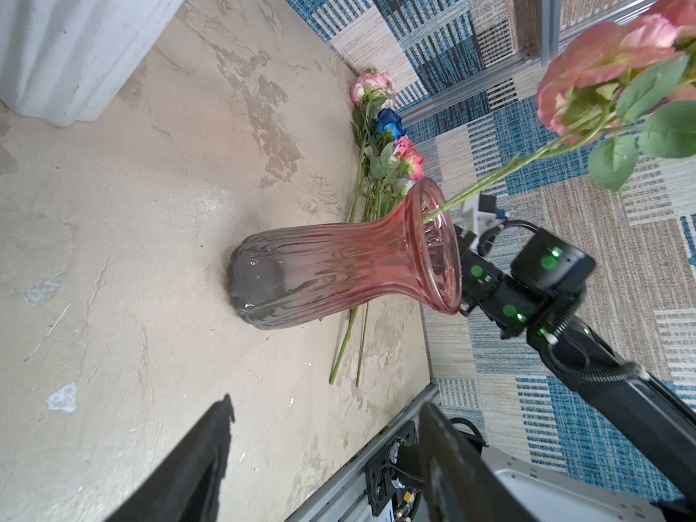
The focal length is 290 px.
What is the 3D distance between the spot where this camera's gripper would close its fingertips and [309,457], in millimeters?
336

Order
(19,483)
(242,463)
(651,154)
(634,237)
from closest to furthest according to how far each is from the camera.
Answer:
(19,483) → (651,154) → (242,463) → (634,237)

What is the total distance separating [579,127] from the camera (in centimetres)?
22.7

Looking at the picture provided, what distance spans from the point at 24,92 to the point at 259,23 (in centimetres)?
35.2

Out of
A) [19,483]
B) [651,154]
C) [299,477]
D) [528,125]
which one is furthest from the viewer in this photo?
[528,125]

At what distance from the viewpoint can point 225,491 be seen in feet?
0.894

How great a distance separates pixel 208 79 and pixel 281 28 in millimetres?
218

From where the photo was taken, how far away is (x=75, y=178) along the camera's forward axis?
207 mm

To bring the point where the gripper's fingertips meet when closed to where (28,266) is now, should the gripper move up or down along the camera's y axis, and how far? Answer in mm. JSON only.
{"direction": "up", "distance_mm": 44}

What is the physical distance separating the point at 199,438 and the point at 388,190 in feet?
2.286

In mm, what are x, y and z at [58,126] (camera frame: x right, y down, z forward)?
(-220, -96, 201)

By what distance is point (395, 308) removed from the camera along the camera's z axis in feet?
2.179

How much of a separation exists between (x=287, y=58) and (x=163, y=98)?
26.1 centimetres

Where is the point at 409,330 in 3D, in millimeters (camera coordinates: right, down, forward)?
(143, 154, 715)

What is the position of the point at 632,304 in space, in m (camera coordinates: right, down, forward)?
(0.560, 0.079, 0.630)

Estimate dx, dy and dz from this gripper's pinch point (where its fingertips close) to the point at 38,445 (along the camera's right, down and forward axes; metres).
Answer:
(-0.188, 0.062, 0.078)

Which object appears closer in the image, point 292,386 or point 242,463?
point 242,463

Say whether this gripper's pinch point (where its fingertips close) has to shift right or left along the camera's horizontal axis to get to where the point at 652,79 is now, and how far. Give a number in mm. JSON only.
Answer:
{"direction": "right", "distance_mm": 208}

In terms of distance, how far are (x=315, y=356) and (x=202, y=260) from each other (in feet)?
0.665

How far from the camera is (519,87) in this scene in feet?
2.487

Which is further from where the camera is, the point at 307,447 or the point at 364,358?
the point at 364,358

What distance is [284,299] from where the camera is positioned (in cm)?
27.1

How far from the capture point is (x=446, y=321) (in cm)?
82.1

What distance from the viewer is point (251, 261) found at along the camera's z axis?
0.281m

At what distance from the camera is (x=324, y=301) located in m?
0.264
